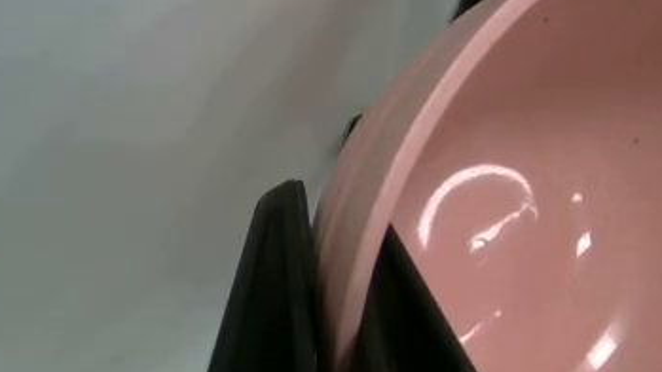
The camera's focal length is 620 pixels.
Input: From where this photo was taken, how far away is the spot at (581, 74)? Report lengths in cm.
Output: About 15.5 cm
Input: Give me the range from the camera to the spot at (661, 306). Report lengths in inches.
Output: About 7.2 in
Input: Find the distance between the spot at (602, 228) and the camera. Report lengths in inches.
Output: About 7.1 in
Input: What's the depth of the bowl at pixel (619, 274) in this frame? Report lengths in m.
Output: About 0.183 m
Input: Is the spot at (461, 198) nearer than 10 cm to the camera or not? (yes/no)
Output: No
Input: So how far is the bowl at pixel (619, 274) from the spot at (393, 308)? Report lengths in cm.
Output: About 11.5 cm
